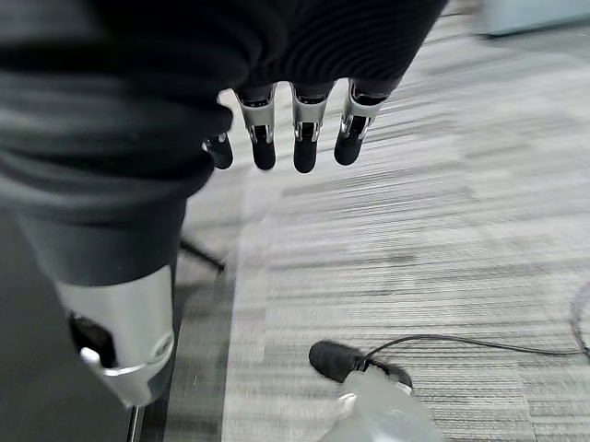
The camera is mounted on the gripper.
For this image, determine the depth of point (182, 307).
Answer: 29.4 inches
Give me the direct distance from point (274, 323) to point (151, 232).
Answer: 24.8 inches
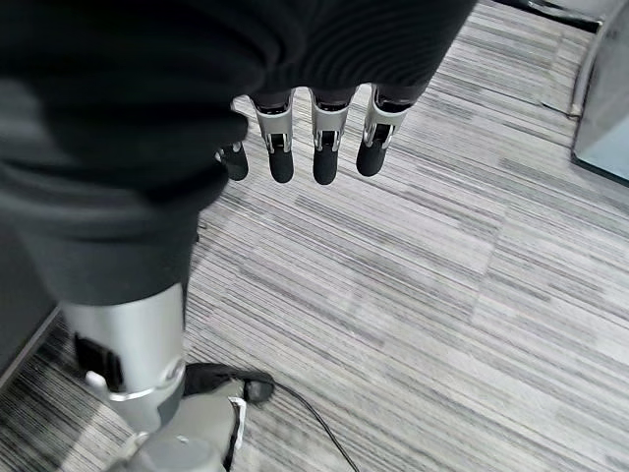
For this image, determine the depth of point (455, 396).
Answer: 22.4 inches
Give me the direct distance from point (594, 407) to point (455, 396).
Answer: 9.9 inches
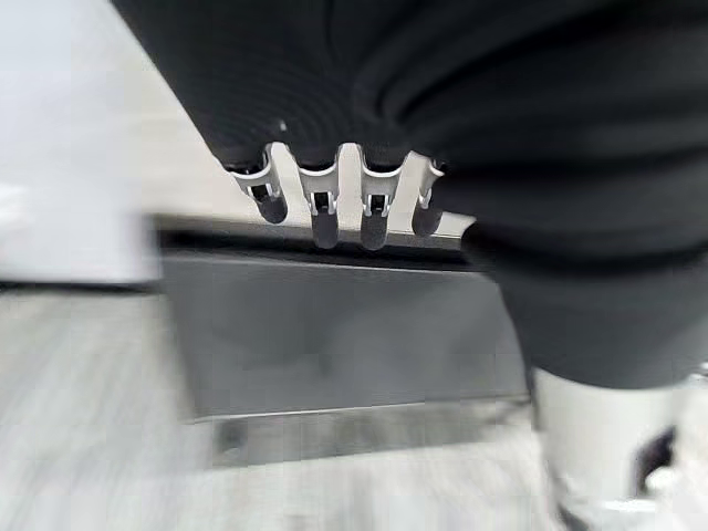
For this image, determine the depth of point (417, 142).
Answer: 2.7 inches
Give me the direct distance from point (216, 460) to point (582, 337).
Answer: 30.5 inches
